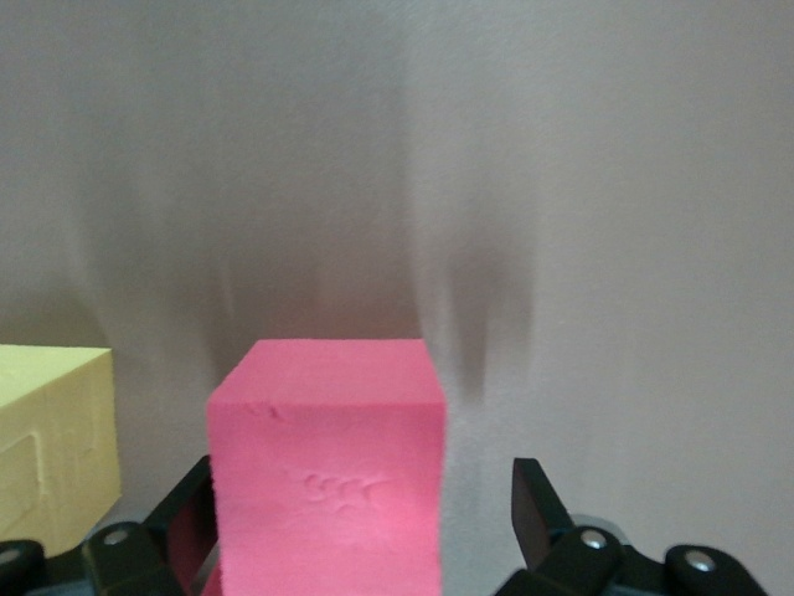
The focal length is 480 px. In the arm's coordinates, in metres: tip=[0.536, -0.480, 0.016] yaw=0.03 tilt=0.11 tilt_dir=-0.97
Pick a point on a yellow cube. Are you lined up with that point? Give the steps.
Yellow cube: pixel (50, 421)
Going straight down, the gripper lands at: (370, 485)
Offset right in the picture ≈ -0.095 m
Offset up in the picture ≈ 0.032 m
Picture right, in the arm's axes = (cos(yaw), sin(yaw)) = (cos(0.03), sin(0.03)) = (1.000, 0.030)
Picture up, in the arm's axes = (-sin(yaw), cos(yaw)) = (-0.030, 1.000)
Move = offset right × picture right + offset up × picture up = -0.095 × (1.000, 0.030) + 0.032 × (-0.030, 1.000) = (-0.096, 0.029) m
New position = tip + move = (0.536, -0.480) + (-0.096, 0.029) = (0.440, -0.451) m
Length of the move = √((-0.096)² + 0.029²) = 0.100 m
Lined up (within 0.02 m)? 0.100 ≥ 0.02, so no
